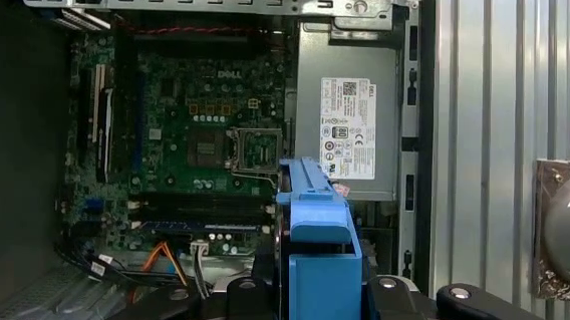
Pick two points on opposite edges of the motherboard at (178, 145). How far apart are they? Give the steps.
Actual size ≈ 24.3 cm
Endpoints: (69, 136), (284, 154)
Size in pixels = √((284 - 69)² + (154 - 136)²) = 216 px
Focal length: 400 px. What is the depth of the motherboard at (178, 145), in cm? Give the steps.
Depth = focal length × actual size / size in pixels = 400 × 24.3 / 216 = 45.0 cm
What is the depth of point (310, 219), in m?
0.12
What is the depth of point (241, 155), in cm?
43.7
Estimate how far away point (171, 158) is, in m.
0.45
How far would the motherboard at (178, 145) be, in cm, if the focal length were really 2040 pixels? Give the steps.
Depth = focal length × actual size / size in pixels = 2040 × 24.3 / 216 = 229.5 cm
